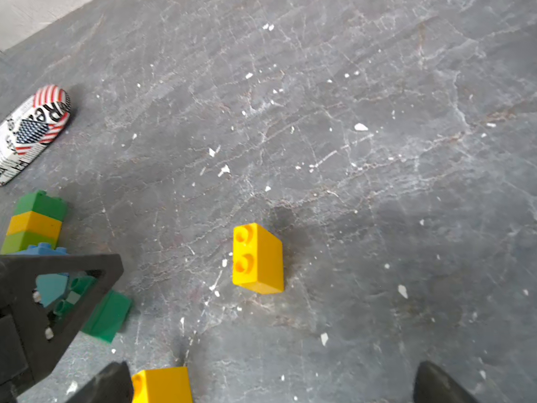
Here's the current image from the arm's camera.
Is the green brick seen at (36, 202) to the gripper's left or to its right?
left

How far must the jaws travel forward to reach the level of the green brick seen at (36, 202), in centimetres?
20.8cm

